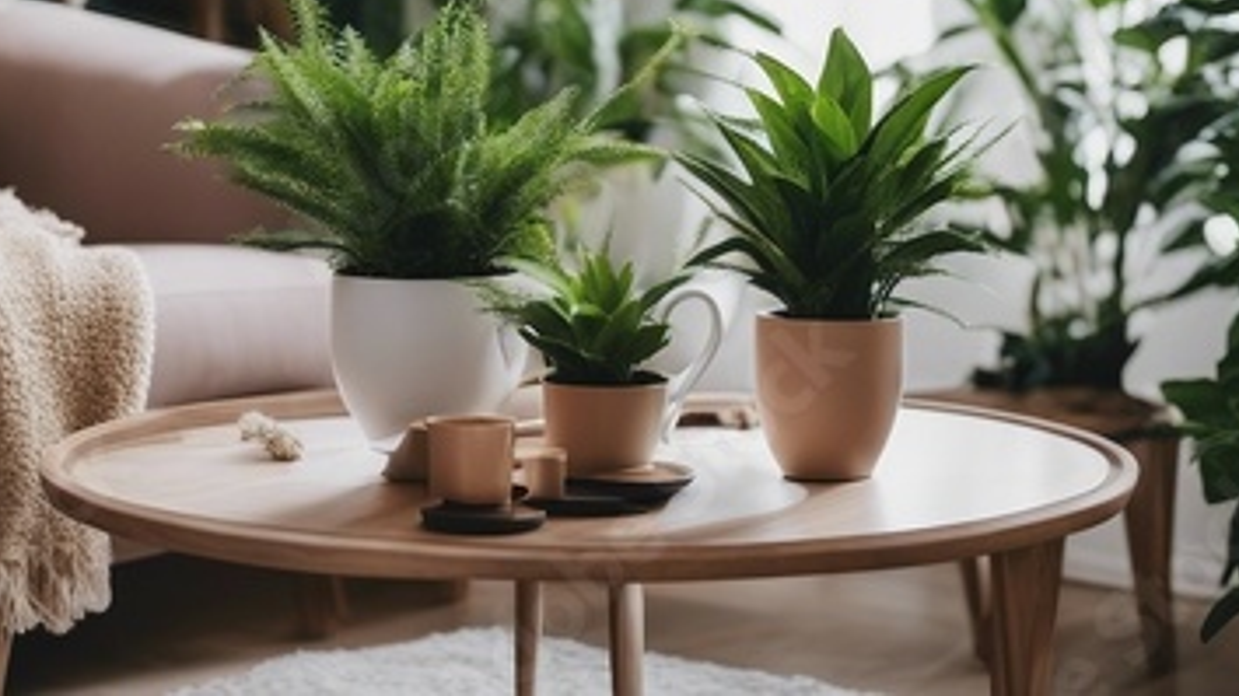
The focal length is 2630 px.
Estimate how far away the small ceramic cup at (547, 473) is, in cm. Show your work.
Endpoints: (545, 446), (545, 500)
Actual size ≈ 4.1 cm
Size in pixels = 500 - 446 = 54 px
Depth = focal length · actual size / size in pixels = 2630 · 4.1 / 54 = 199.7 cm
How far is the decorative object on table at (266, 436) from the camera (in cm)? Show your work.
Endpoints: (240, 416), (300, 457)
Actual size ≈ 6.1 cm
Size in pixels = √((300 - 240)² + (457 - 416)²) = 73 px
Depth = focal length · actual size / size in pixels = 2630 · 6.1 / 73 = 219.8 cm
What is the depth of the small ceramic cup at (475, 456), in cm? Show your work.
Endpoints: (470, 414), (470, 505)
Actual size ≈ 6.7 cm
Size in pixels = 505 - 414 = 91 px
Depth = focal length · actual size / size in pixels = 2630 · 6.7 / 91 = 193.6 cm
